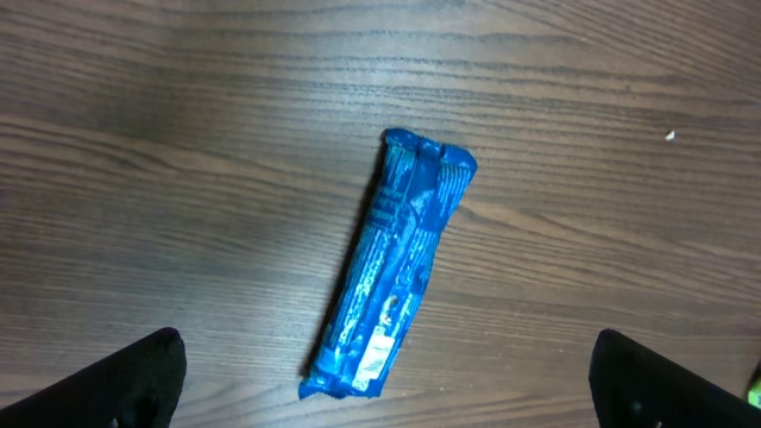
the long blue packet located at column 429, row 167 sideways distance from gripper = Right by 1.1 inches
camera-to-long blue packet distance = 9.3 inches
